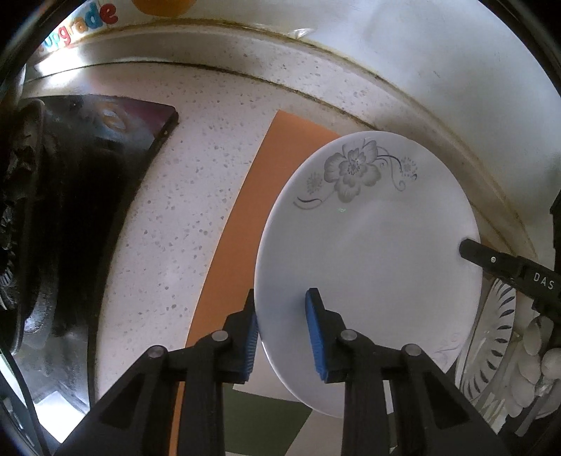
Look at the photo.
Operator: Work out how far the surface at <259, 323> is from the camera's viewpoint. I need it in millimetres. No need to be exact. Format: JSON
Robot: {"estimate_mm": 98}
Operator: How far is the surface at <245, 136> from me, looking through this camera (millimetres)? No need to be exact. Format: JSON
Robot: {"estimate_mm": 195}
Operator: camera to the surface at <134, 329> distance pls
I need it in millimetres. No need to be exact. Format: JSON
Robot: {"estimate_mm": 154}
